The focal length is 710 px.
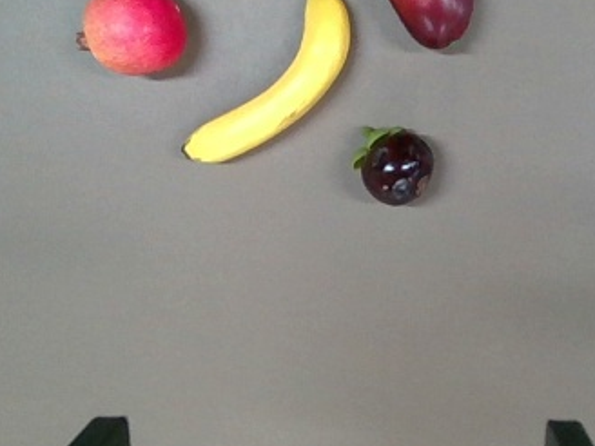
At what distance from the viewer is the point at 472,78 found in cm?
57.4

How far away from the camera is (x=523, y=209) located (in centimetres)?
58.4

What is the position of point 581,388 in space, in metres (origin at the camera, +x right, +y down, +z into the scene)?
(0.250, 0.147, 0.601)

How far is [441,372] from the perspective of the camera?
624 millimetres

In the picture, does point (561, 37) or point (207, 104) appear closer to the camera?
point (561, 37)

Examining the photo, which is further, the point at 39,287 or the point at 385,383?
the point at 39,287

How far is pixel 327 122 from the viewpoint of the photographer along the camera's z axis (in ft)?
1.99

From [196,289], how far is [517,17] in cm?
36.8

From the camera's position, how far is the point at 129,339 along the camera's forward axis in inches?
26.64

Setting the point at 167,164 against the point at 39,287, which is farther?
the point at 39,287

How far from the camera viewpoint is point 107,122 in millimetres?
644

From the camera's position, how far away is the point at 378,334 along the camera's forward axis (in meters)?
0.63

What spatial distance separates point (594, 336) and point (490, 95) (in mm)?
228

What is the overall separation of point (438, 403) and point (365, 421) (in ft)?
0.23

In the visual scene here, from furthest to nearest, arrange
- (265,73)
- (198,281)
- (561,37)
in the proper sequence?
(198,281)
(265,73)
(561,37)

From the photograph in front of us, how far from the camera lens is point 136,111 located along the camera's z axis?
637mm

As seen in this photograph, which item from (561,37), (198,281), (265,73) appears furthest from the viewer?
(198,281)

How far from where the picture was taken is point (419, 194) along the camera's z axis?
1.854 ft

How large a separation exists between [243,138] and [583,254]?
0.30 m

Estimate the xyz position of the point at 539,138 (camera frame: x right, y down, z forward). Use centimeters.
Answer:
(20.4, -7.1, 57.1)

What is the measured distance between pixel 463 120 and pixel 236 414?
1.113 ft

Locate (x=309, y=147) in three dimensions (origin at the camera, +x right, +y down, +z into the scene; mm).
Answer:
(12, -66, 612)

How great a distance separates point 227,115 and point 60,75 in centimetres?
16.6
